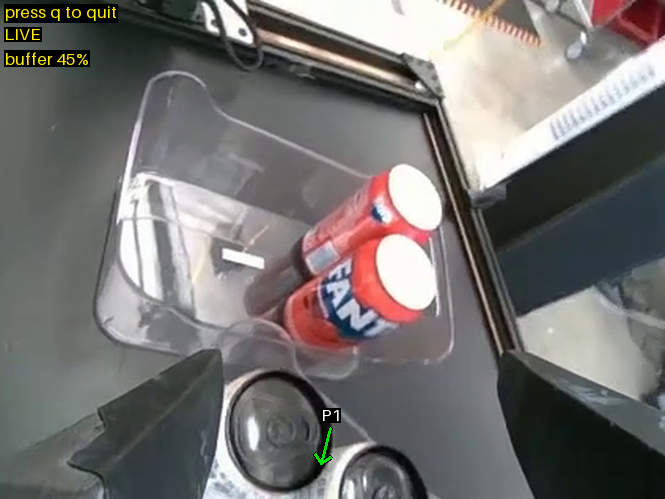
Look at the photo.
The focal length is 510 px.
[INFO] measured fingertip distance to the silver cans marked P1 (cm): 13.8
